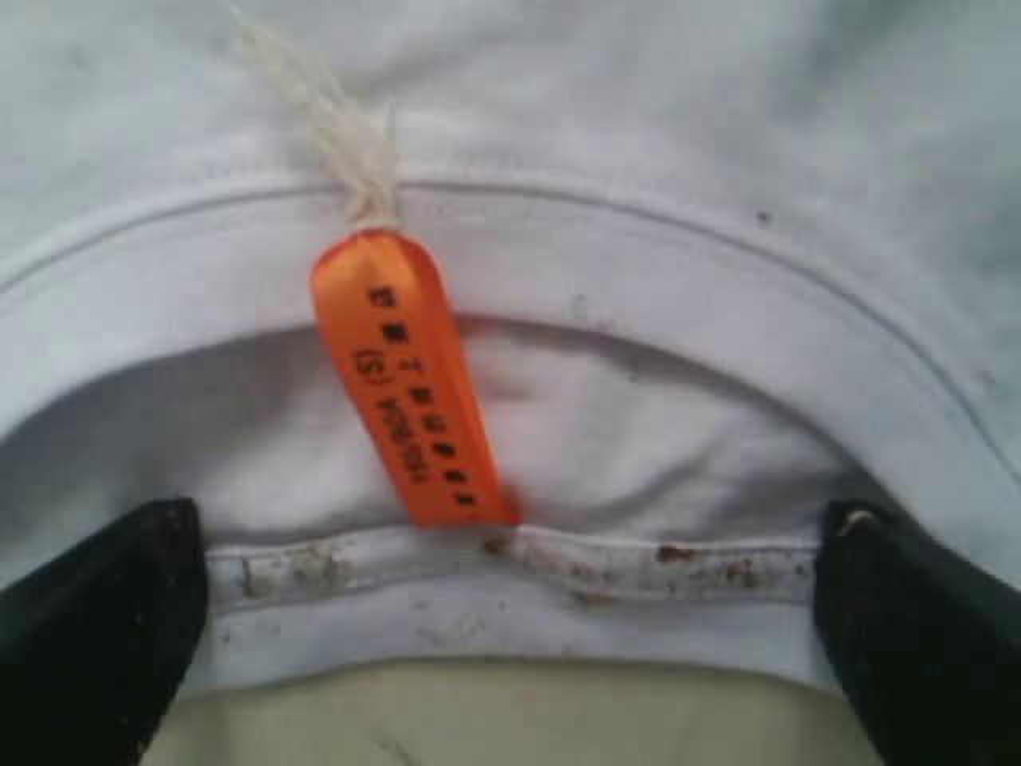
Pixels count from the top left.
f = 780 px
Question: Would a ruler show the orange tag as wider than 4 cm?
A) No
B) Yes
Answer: A) No

